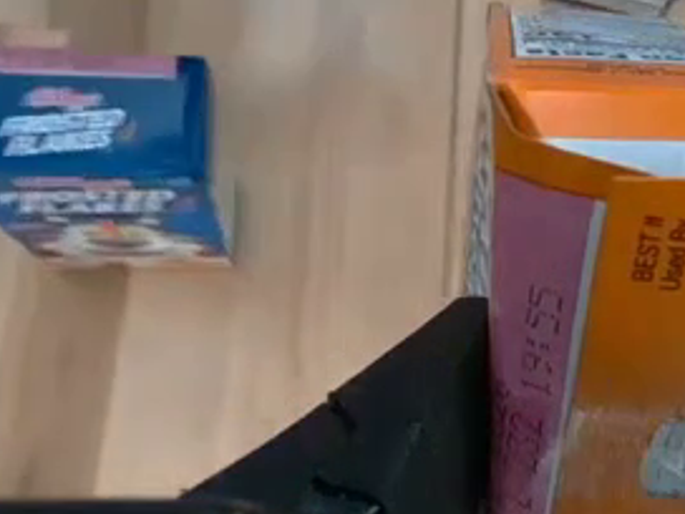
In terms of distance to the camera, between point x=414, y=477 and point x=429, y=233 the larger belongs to point x=429, y=233.
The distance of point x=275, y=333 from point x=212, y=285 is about 3.4 centimeters.
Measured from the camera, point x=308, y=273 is 38.4 centimeters away.
